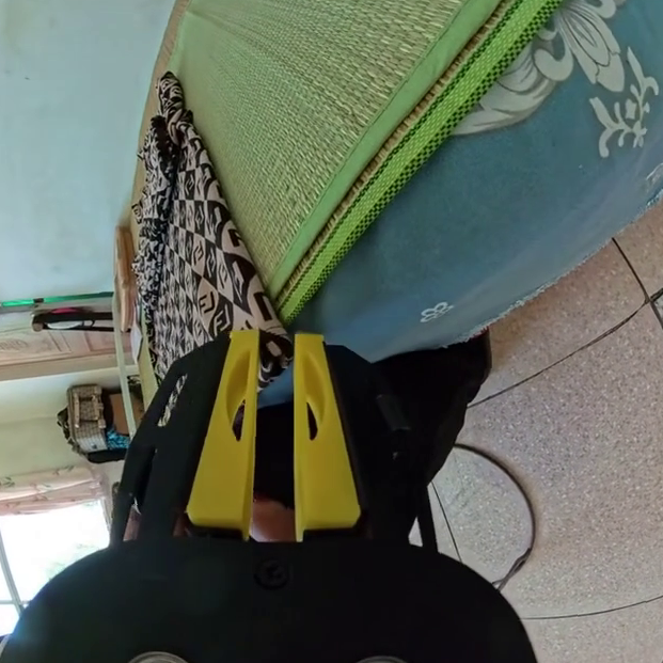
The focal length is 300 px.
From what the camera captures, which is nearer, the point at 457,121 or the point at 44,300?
the point at 457,121

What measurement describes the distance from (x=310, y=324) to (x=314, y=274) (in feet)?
0.13

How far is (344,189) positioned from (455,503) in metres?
0.83

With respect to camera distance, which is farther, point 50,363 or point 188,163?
point 50,363

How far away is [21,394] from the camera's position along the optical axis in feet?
5.50

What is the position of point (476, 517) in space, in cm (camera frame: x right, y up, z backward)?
(39.6, -46.2, -64.1)

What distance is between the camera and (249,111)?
21.2 centimetres

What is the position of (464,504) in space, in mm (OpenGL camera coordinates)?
(366, -436, -669)

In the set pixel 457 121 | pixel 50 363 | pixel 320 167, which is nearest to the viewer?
pixel 457 121

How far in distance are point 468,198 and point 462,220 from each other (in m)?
0.01

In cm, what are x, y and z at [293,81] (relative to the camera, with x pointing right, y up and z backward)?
(-1.7, 16.3, -15.6)

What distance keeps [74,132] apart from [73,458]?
3.14m

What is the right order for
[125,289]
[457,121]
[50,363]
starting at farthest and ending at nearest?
[50,363], [125,289], [457,121]

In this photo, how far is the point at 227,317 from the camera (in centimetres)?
23.8

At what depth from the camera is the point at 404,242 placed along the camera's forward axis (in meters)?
0.14

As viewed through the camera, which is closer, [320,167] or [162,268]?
[320,167]

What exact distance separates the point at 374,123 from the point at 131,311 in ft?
4.31

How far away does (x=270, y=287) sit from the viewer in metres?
0.20

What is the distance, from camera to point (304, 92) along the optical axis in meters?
0.15

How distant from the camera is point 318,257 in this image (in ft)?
0.52

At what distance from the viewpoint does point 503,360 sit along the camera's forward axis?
598 mm

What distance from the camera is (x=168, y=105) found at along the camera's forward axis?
0.38 meters

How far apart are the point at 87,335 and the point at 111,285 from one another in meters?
0.62
